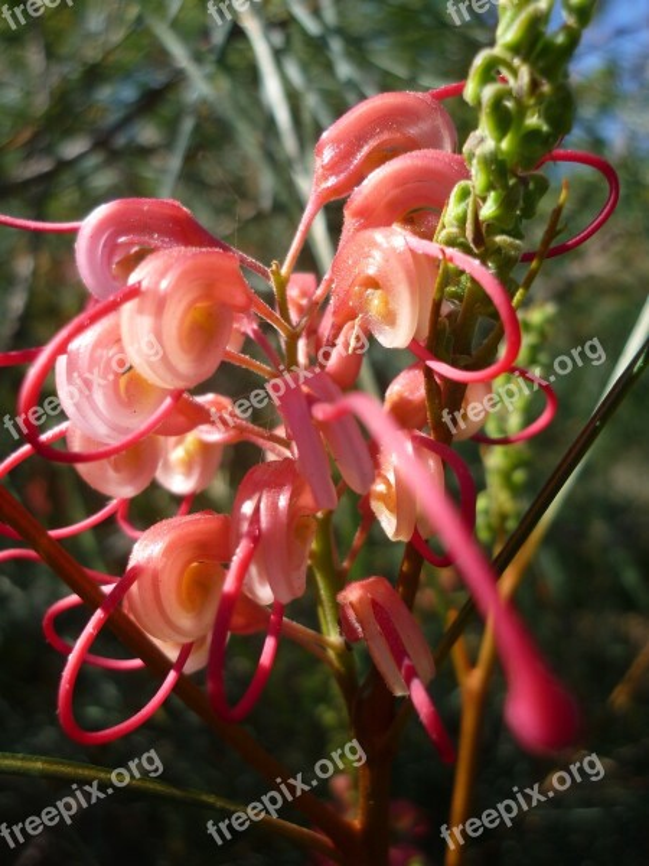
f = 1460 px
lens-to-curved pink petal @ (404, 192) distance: 13.9cm
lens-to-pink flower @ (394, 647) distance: 14.0cm
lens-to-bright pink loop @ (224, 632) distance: 13.1cm
